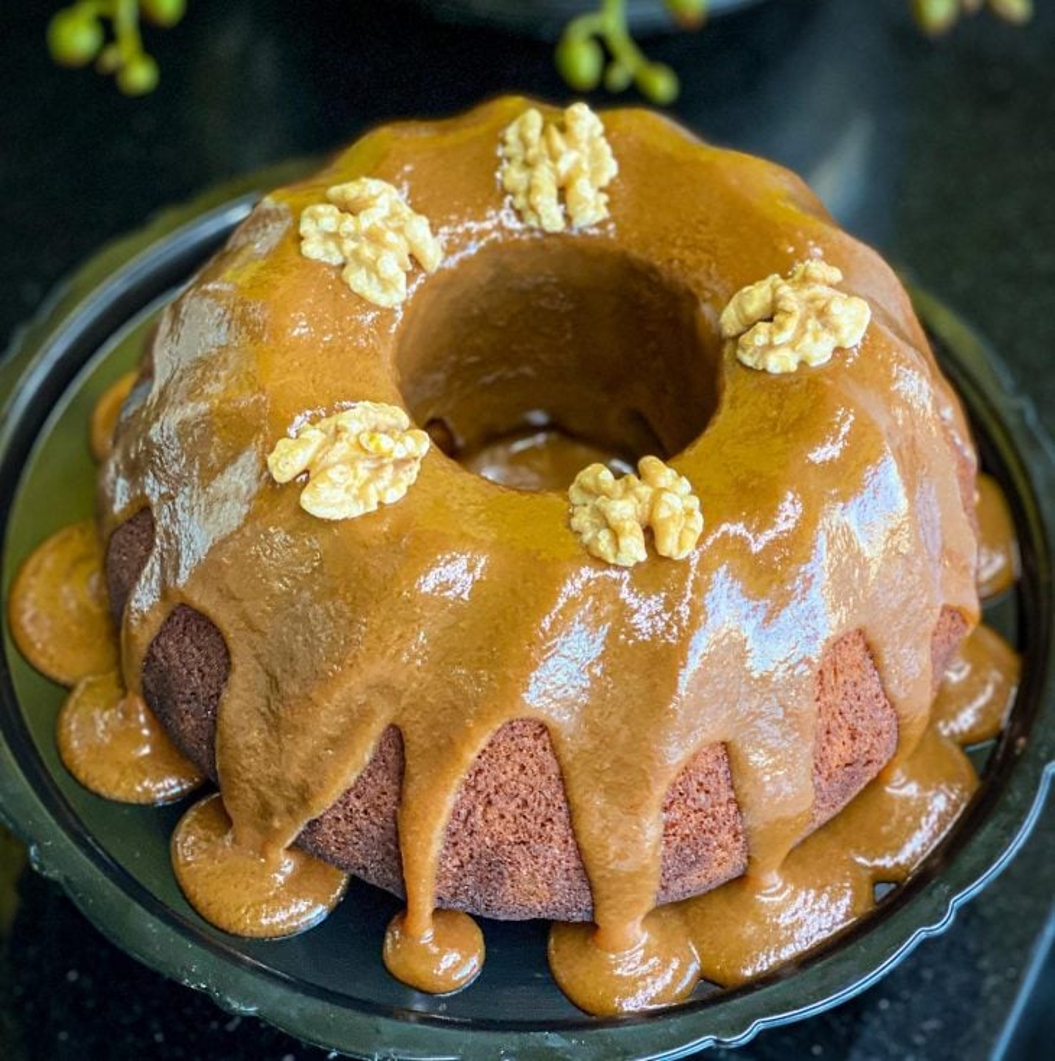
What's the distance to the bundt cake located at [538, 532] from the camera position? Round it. 56 centimeters.
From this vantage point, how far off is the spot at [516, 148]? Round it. 62 centimeters.
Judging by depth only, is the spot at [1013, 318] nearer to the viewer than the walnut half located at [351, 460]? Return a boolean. False
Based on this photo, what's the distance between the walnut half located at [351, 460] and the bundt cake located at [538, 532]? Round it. 5 centimeters.
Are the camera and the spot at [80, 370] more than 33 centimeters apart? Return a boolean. True
